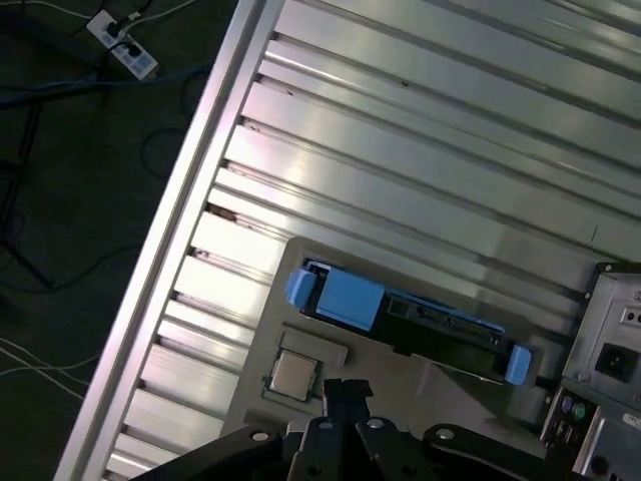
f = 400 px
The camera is 33.8 centimetres above the table.
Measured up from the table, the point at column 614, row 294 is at 1.6 centimetres.
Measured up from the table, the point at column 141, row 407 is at 0.0 centimetres.
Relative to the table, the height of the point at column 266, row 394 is 1.7 centimetres.
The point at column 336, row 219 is 0.0 centimetres above the table.
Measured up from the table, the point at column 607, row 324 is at 2.1 centimetres.
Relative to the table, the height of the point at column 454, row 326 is 15.4 centimetres.
